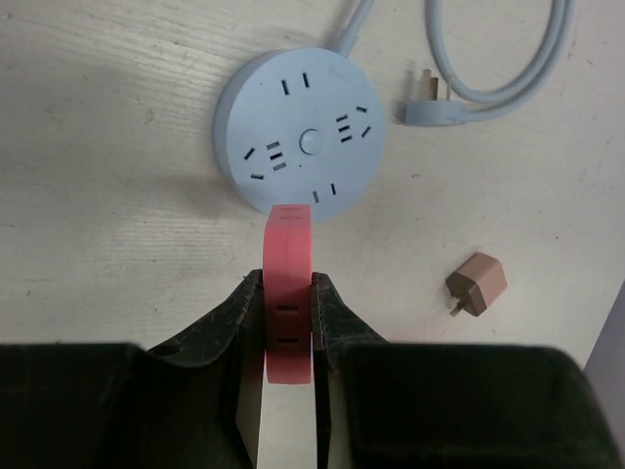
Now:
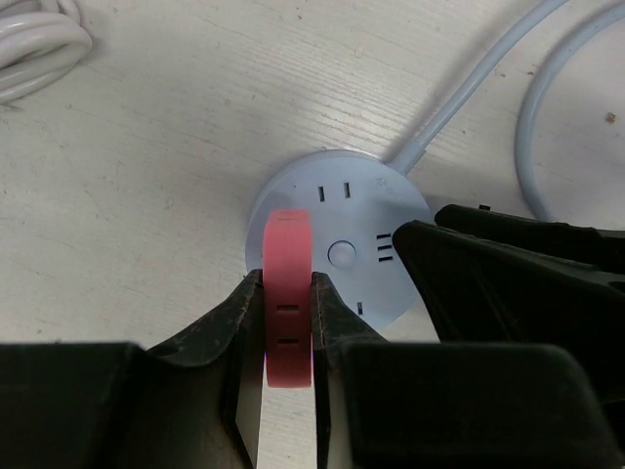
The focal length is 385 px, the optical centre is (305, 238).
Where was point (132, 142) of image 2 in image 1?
[94, 52]
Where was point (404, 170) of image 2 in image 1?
[354, 50]
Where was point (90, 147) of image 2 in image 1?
[45, 64]
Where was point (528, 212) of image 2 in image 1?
[446, 75]
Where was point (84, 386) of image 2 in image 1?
on the gripper
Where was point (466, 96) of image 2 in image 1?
out of view
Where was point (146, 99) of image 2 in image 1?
out of view
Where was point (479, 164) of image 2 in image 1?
[408, 37]
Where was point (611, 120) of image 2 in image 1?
out of view
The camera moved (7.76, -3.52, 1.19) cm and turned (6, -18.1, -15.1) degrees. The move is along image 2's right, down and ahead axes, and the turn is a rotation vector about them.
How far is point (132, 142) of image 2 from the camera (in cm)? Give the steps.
Same point in image 1: (94, 52)
Lens distortion: small
Without the rotation = (94, 52) rotated by (-6, 18.1, 15.1) degrees = (279, 87)
Disparity in x = 279 - 132 = 147 px
Pixels from centre = 279 - 305 = -26 px
Depth = (focal length · move right - pixels from centre · move ahead) / disparity = (385 · 7.76 - (-26) · 1.19) / 147 = (2987.6 - (-30.94)) / 147 = 3018.54 / 147 = 20.5 cm
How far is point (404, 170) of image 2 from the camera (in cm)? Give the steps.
Same point in image 1: (354, 50)
Lens distortion: small
Without the rotation = (354, 50) rotated by (-6, 18.1, 15.1) degrees = (529, 116)
Disparity in x = 529 - 404 = 125 px
Pixels from centre = 529 - 305 = 224 px
Depth = (focal length · move right - pixels from centre · move ahead) / disparity = (385 · 7.76 - 224 · 1.19) / 125 = (2987.6 - 266.56) / 125 = 2721.04 / 125 = 21.8 cm
